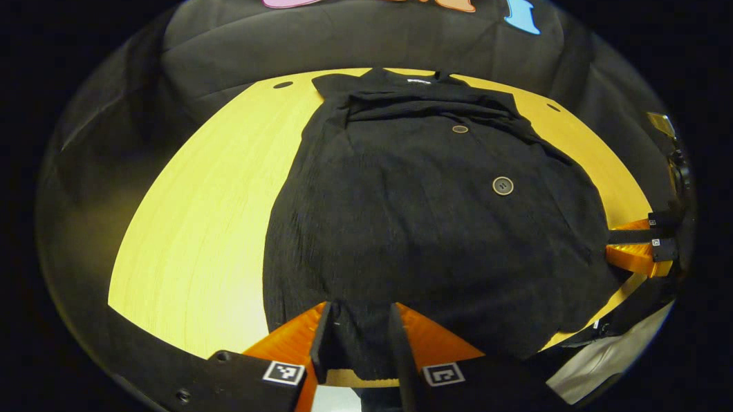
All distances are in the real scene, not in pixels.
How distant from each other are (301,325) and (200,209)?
0.617 ft

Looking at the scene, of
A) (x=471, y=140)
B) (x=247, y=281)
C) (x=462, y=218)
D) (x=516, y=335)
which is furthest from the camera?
(x=471, y=140)

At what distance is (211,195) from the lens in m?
0.203

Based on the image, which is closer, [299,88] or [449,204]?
[449,204]

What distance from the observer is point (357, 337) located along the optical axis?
110 mm

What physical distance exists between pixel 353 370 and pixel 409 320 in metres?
0.052

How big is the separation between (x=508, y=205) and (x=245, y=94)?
0.642 metres

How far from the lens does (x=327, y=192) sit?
18.8 cm

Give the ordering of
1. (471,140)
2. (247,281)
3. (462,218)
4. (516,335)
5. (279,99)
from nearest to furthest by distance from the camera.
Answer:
(516,335)
(247,281)
(462,218)
(471,140)
(279,99)

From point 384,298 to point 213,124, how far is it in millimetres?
475

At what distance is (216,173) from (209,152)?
0.261ft

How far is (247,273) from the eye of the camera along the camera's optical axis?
14.4 centimetres

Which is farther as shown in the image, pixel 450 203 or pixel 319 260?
pixel 450 203

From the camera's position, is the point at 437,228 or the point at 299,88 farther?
the point at 299,88

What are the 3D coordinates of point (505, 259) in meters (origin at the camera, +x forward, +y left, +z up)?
(0.137, -0.105, -0.044)

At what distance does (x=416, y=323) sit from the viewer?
99 mm

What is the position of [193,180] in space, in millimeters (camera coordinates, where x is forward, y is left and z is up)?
(225, 231, 43)

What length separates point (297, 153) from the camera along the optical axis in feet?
0.764

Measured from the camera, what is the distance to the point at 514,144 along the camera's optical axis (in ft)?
0.774

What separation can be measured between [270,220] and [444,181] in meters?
0.158

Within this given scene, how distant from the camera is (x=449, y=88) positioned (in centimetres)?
29.4

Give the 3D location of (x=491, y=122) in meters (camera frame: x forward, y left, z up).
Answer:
(0.266, -0.184, 0.143)

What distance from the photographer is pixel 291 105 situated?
0.347m
